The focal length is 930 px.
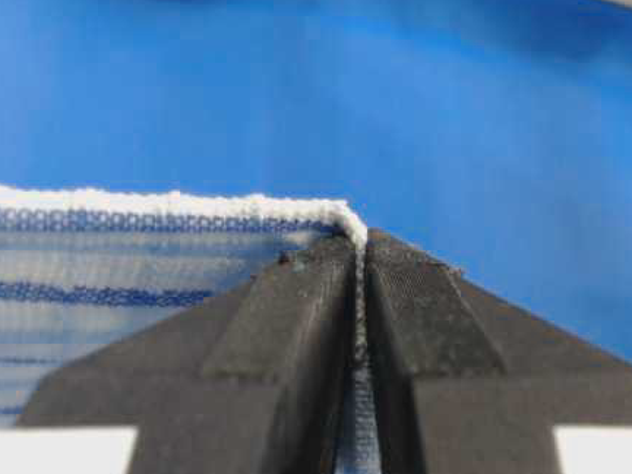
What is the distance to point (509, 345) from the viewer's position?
0.101 metres

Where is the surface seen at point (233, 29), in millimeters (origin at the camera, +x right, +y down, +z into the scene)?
(-37, -94, 422)

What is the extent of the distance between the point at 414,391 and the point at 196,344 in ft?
0.079

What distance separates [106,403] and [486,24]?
420 millimetres

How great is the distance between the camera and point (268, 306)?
0.380 ft

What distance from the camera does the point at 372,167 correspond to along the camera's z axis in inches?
15.41

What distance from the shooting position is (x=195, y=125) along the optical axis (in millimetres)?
379

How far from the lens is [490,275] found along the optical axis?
371 millimetres

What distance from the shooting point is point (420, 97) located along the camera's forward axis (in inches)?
16.90

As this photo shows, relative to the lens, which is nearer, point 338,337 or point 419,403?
point 419,403

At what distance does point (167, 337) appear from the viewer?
0.341 feet

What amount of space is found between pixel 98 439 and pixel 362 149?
1.063 ft

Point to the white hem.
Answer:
[120, 201]

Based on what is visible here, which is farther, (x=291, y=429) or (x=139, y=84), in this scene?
(x=139, y=84)

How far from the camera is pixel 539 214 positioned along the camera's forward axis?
0.401 metres

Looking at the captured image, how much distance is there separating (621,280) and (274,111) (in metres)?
0.163

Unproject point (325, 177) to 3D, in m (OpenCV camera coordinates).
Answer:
(0.004, -0.024, 0.380)

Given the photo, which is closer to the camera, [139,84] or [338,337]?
[338,337]
